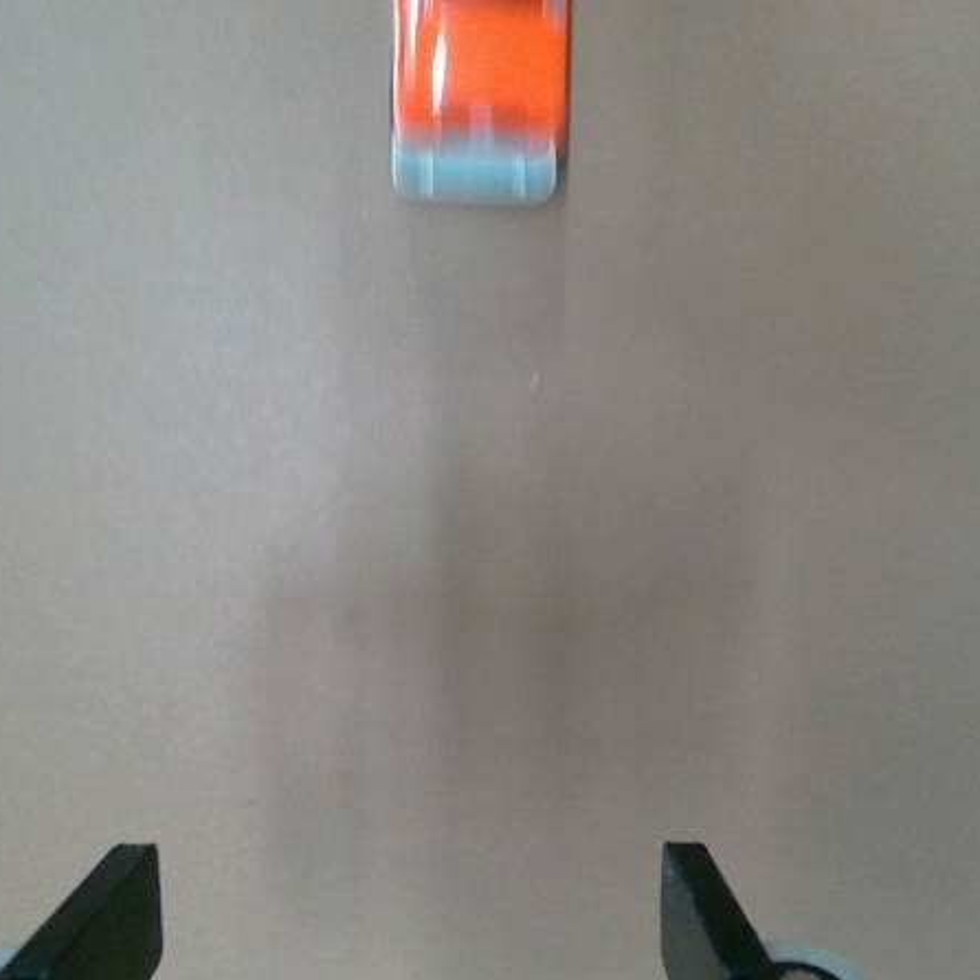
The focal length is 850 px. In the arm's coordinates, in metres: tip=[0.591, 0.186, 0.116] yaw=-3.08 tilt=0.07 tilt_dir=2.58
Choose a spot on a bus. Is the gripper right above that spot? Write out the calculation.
Bus: pixel (482, 99)
Going straight down, the gripper lands at: (413, 679)
Gap right in the picture ≈ 0.026 m
Gap up in the picture ≈ 0.176 m
Picture right, in the arm's axes = (cos(yaw), sin(yaw)) = (cos(-3.08), sin(-3.08)) = (-0.998, -0.062)
Picture up, in the arm's axes = (-sin(yaw), cos(yaw)) = (0.062, -0.998)
Move = gap right * picture right + gap up * picture up = 0.026 * (-0.998, -0.062) + 0.176 * (0.062, -0.998) = (-0.015, -0.177) m
Goal = tip + move = (0.591, 0.186) + (-0.015, -0.177) = (0.576, 0.009) m
Distance to move = sqrt((-0.015)^2 + (-0.177)^2) = 0.178 m
Lined up (within 0.02 m)? 0.178 >= 0.02, so no
